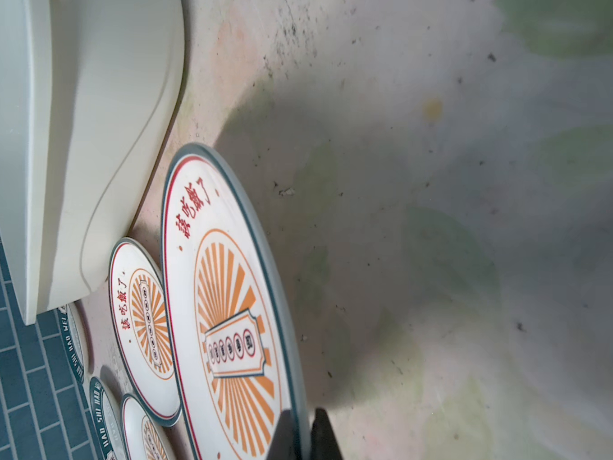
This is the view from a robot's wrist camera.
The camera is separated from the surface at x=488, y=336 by 4.4 in.
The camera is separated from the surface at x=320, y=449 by 2.8 in.
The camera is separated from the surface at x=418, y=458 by 5.3 in.
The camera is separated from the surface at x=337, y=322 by 6.2 in.
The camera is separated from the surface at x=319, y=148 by 6.0 in.
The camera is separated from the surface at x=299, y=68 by 6.2 in.
